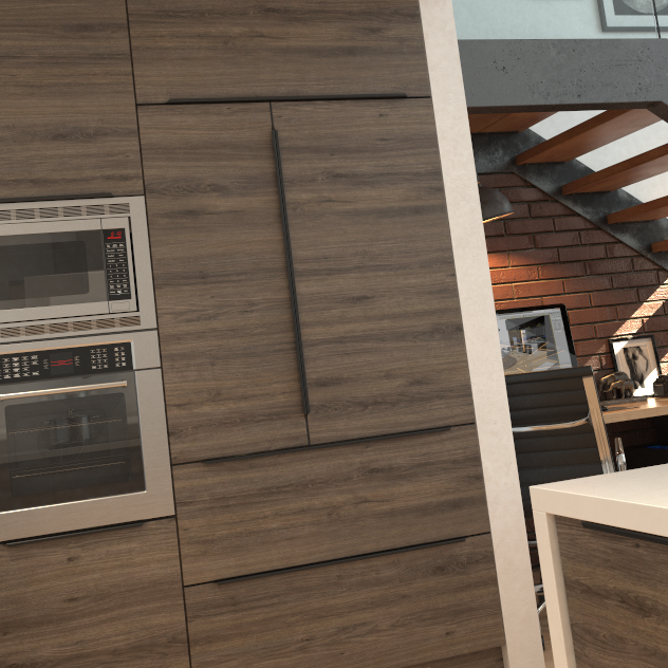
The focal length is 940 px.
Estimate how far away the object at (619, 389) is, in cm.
477.2
